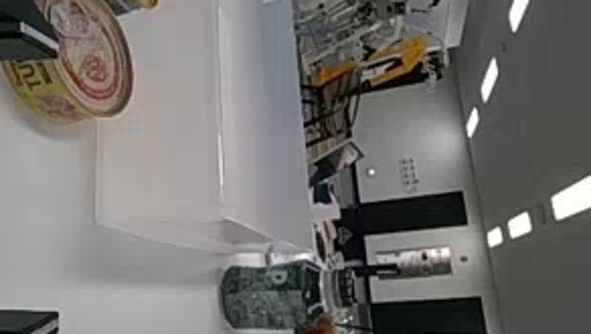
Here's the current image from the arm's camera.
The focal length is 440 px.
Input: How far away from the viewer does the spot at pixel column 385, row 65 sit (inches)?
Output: Its depth is about 217.3 inches.
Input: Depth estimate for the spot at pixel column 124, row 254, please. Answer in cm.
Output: It's about 28.7 centimetres away.
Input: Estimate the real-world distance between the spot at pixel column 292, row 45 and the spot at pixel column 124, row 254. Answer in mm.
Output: It's about 382 millimetres.
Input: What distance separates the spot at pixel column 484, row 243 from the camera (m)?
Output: About 7.547 metres from the camera.
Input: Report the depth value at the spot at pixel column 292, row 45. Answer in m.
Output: I'd estimate 0.581 metres.
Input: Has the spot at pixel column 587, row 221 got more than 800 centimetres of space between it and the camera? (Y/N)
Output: N
